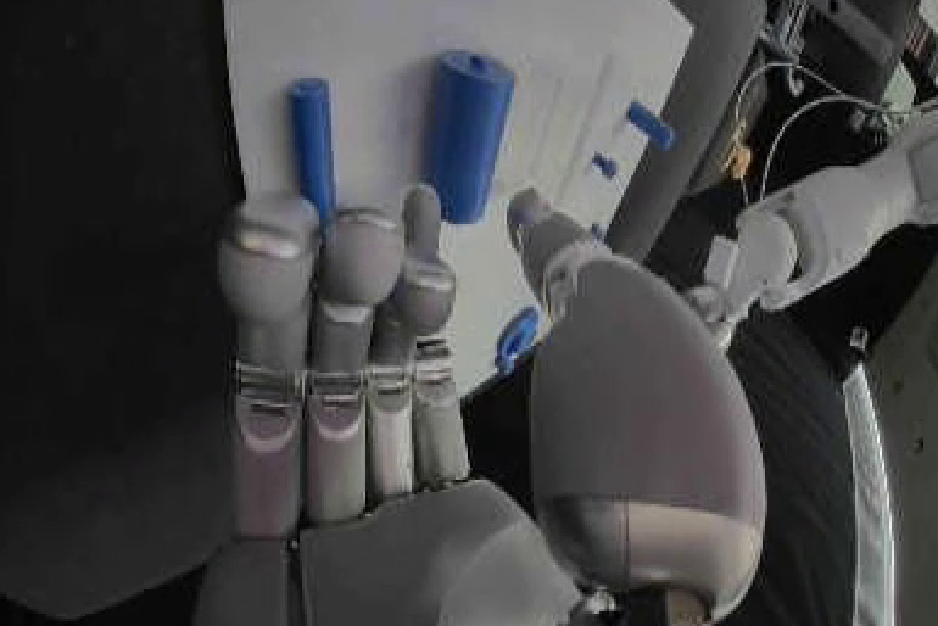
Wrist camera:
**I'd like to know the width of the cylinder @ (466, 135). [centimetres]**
3.2 centimetres.

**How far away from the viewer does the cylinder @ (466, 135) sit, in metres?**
0.128 metres.

